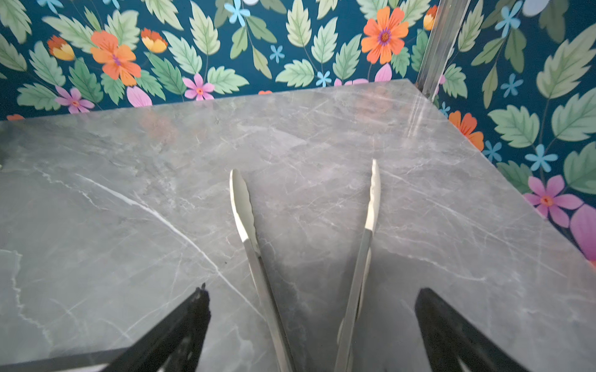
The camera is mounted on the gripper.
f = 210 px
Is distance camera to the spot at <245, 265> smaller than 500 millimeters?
yes
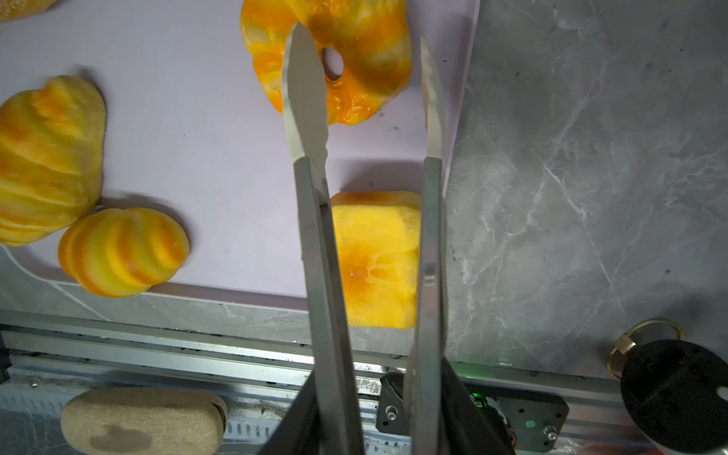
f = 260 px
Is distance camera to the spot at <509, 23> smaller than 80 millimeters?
no
